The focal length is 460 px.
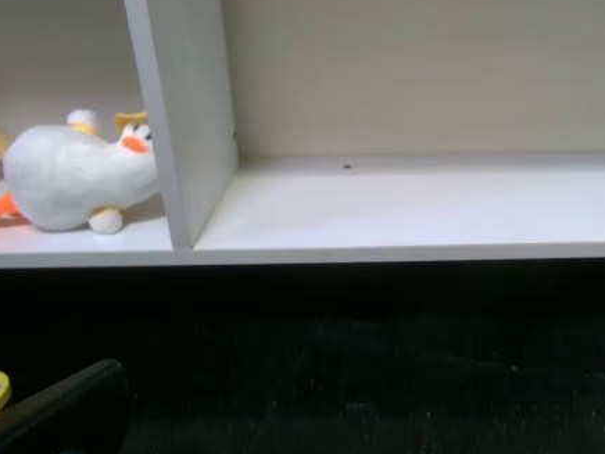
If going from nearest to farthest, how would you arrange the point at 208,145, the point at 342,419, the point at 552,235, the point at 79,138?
the point at 342,419 < the point at 552,235 < the point at 79,138 < the point at 208,145

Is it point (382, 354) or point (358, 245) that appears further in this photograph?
point (382, 354)

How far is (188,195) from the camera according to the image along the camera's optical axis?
31.6 centimetres

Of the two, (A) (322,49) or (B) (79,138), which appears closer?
(B) (79,138)

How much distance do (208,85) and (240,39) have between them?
94 mm

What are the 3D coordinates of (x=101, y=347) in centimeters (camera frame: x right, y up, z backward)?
(-15.7, -9.5, -37.2)

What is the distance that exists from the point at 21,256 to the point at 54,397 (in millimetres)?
292

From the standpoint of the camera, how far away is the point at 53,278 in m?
0.468

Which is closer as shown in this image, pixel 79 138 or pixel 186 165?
pixel 186 165

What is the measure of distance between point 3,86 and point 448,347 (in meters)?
0.463

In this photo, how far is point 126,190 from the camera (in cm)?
34.2

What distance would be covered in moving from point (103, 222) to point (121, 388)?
270 millimetres

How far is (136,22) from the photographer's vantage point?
10.02 inches

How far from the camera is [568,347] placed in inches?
12.87

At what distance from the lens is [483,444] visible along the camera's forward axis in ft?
0.863

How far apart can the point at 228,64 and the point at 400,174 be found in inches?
7.78

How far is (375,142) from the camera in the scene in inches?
19.12

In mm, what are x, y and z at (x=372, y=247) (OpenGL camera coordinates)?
(49, -14, -313)

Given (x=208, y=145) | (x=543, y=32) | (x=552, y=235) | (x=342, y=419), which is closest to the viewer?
(x=342, y=419)

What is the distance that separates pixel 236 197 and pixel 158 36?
0.159 meters

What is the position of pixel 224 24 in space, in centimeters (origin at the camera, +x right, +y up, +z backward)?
(-7.2, 18.8, -43.3)

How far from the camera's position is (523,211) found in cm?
35.0

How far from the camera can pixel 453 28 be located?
0.427 metres
